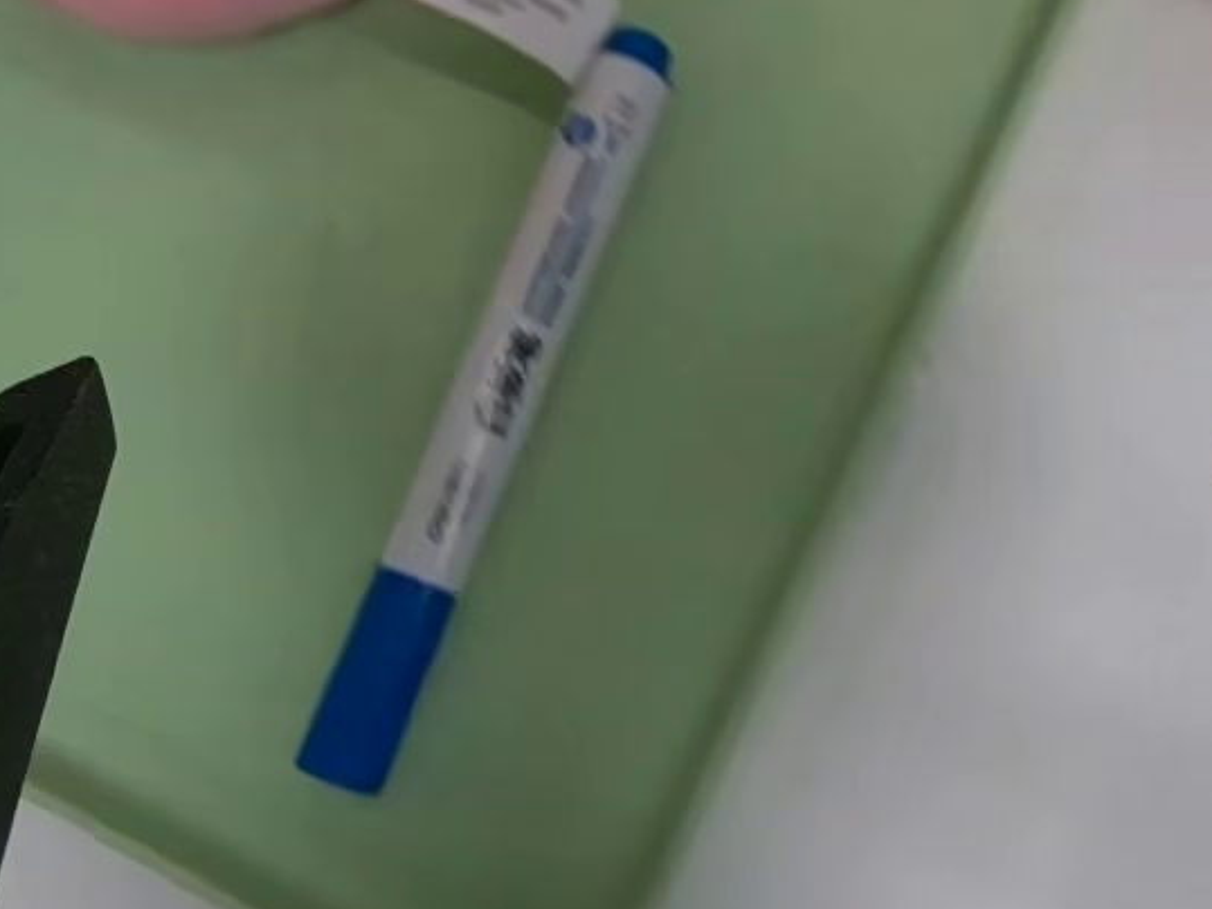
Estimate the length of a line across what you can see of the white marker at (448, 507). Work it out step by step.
Actual span ≈ 14.4 cm
Endpoints: (334, 785), (645, 32)
Apparent span = √((645 - 334)² + (785 - 32)²) = 815 px
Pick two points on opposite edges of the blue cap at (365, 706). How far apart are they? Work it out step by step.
Actual span ≈ 3.8 cm
Endpoints: (335, 783), (417, 581)
Apparent span = √((417 - 335)² + (783 - 581)²) = 218 px
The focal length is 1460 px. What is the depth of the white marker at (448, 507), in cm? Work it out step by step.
Depth = focal length · actual span / apparent span = 1460 · 14.4 / 815 = 25.8 cm
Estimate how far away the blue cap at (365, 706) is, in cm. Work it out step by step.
Depth = focal length · actual span / apparent span = 1460 · 3.8 / 218 = 25.4 cm
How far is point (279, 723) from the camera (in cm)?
26.6
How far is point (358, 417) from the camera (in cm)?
27.4
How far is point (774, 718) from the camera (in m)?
0.26
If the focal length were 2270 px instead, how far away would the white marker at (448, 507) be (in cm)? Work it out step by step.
Depth = focal length · actual span / apparent span = 2270 · 14.4 / 815 = 40.1 cm
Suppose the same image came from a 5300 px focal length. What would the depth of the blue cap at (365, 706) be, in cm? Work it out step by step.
Depth = focal length · actual span / apparent span = 5300 · 3.8 / 218 = 92.4 cm
